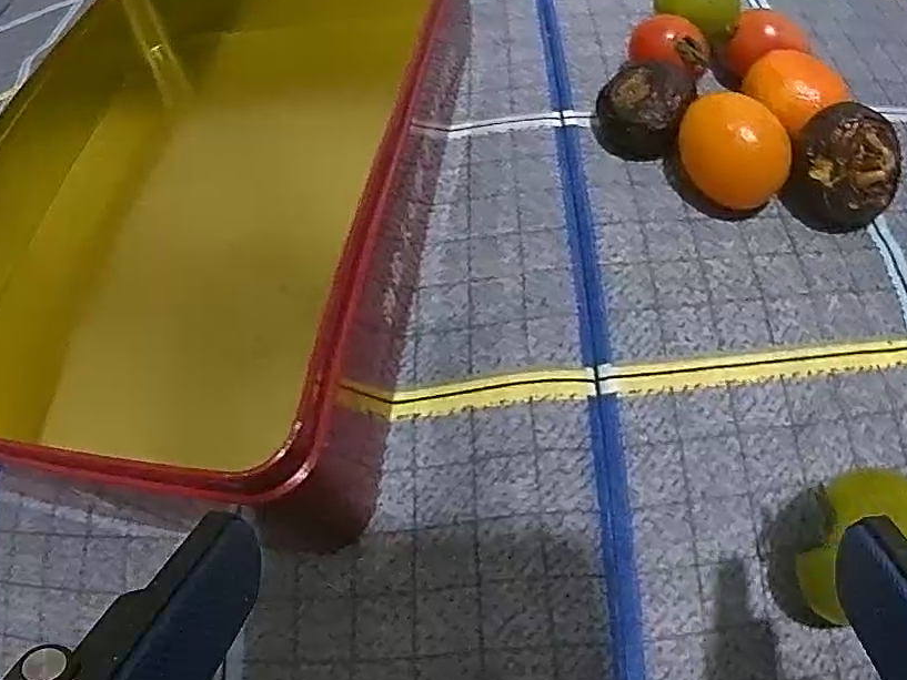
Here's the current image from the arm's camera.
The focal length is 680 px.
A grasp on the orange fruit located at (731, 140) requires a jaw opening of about 4 cm.
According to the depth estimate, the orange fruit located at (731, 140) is 20 cm from the camera.
